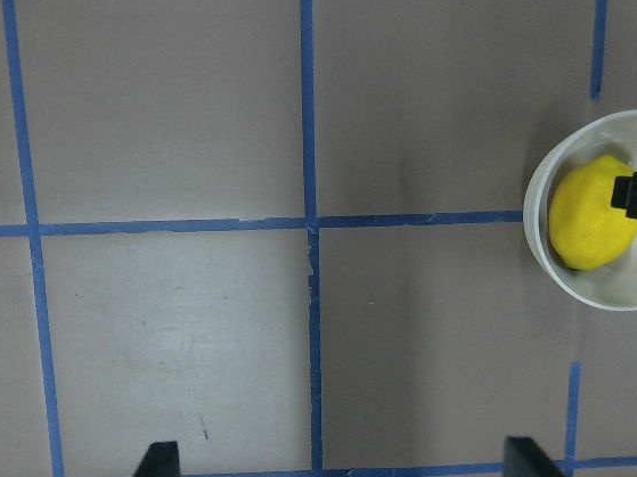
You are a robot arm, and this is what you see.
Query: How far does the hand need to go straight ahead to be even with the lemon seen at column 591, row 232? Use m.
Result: 0.259 m
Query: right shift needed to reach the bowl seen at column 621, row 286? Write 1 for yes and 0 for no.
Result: 1
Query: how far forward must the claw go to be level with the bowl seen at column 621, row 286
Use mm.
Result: 279 mm
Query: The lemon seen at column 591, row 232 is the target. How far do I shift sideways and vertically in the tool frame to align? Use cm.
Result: 21.4 cm to the right and 5.0 cm up
